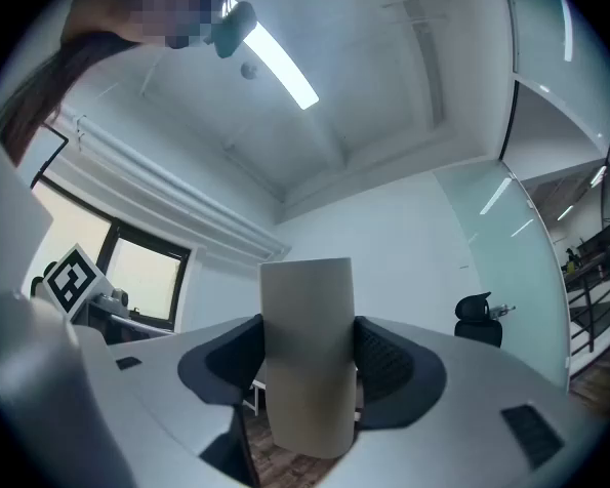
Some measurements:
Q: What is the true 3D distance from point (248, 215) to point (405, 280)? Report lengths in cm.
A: 241.6 cm
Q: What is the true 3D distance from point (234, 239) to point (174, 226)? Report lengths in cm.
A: 81.9 cm
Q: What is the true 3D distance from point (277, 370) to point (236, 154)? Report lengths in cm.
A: 317.8 cm
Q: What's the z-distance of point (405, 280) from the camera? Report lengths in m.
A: 1.345 m
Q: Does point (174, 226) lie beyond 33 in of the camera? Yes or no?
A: yes
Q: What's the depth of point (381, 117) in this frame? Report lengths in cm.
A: 198.5 cm
